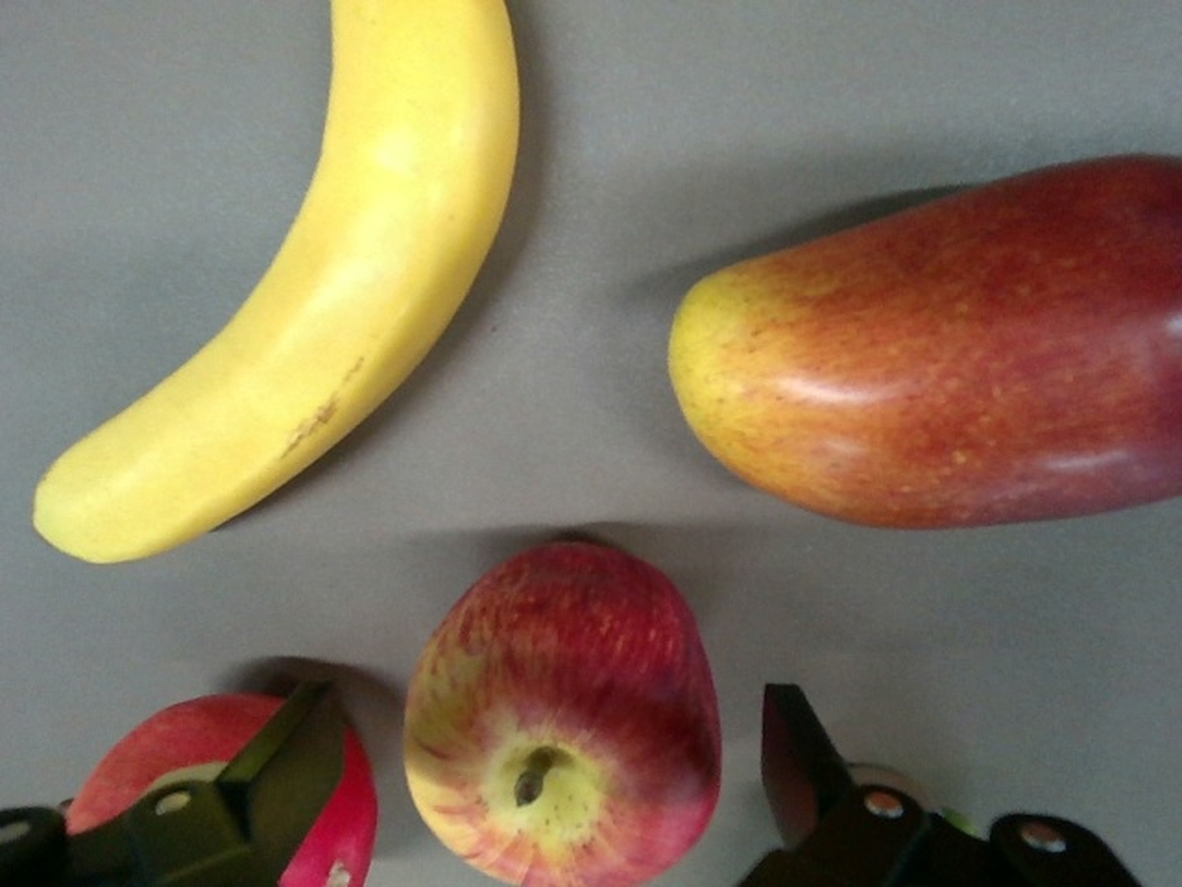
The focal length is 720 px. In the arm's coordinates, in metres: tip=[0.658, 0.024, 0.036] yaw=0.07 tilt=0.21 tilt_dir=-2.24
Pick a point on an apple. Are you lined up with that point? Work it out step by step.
Apple: pixel (564, 747)
Going straight down, the gripper lands at: (551, 722)
Offset right in the picture: about 0.007 m
Offset up in the picture: about 0.011 m (as if seen from straight overhead; perspective puts the point's pixel below the landing spot)
Picture right, in the arm's axes = (cos(yaw), sin(yaw)) = (cos(0.07), sin(0.07)) = (0.998, 0.070)
Picture up, in the arm's axes = (-sin(yaw), cos(yaw)) = (-0.070, 0.998)
Move = offset right * picture right + offset up * picture up = 0.007 * (0.998, 0.070) + 0.011 * (-0.070, 0.998) = (0.006, 0.011) m
New position = tip + move = (0.658, 0.024) + (0.006, 0.011) = (0.664, 0.035) m
Length of the move = sqrt(0.006^2 + 0.011^2) = 0.013 m
Lined up (within 0.02 m)? 0.013 < 0.02, so yes
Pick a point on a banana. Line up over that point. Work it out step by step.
Banana: pixel (383, 250)
Going straight down, the gripper lands at: (551, 722)
Offset right in the picture: about -0.031 m
Offset up in the picture: about 0.105 m
Picture right, in the arm's axes = (cos(yaw), sin(yaw)) = (cos(0.07), sin(0.07)) = (0.998, 0.070)
Picture up, in the arm's axes = (-sin(yaw), cos(yaw)) = (-0.070, 0.998)
Move = offset right * picture right + offset up * picture up = -0.031 * (0.998, 0.070) + 0.105 * (-0.070, 0.998) = (-0.038, 0.103) m
New position = tip + move = (0.658, 0.024) + (-0.038, 0.103) = (0.620, 0.127) m
Length of the move = sqrt((-0.038)^2 + 0.103^2) = 0.110 m
Already lined up (within 0.02 m)? 0.110 >= 0.02, so no
